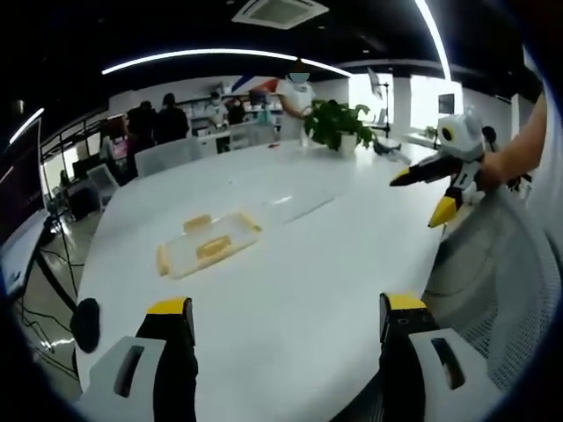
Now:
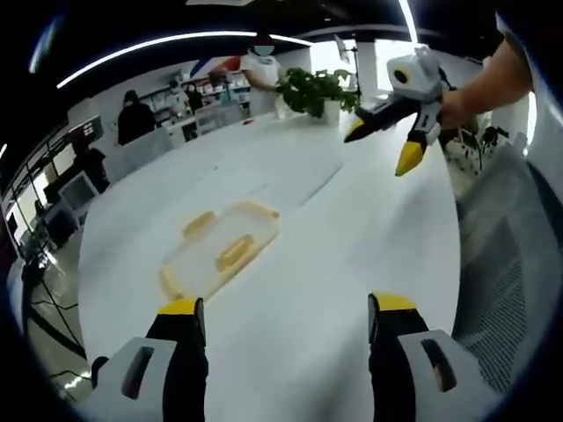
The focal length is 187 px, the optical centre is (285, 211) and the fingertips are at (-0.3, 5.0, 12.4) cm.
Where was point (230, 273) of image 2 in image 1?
[206, 262]
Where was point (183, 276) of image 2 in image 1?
[171, 256]
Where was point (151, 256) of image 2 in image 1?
[154, 240]
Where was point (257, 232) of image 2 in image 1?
[236, 237]
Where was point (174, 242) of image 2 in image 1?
[176, 233]
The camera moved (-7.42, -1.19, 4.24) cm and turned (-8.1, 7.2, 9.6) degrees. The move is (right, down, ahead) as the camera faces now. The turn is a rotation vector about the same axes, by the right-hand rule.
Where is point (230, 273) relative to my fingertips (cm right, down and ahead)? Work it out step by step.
In image 1: (206, 262)
Lens distortion: too large to triangulate
Estimated depth ≈ 21.1 cm
Right of the camera ≈ -6.7 cm
Down from the camera ≈ 7.5 cm
Offset = (right, down, depth) − fingertips = (-6.7, 7.5, 21.1) − (-0.3, 5.0, 12.4) = (-6.4, 2.5, 8.7) cm
Would closing now pinch that exact spot? no
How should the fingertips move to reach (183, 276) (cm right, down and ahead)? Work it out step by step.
In image 1: (171, 256)
Lens distortion: too large to triangulate
Estimated depth ≈ 21.6 cm
Right of the camera ≈ -14.0 cm
Down from the camera ≈ 8.8 cm
Offset = (right, down, depth) − fingertips = (-14.0, 8.8, 21.6) − (-0.3, 5.0, 12.4) = (-13.7, 3.8, 9.2) cm
Would closing now pinch that exact spot? no
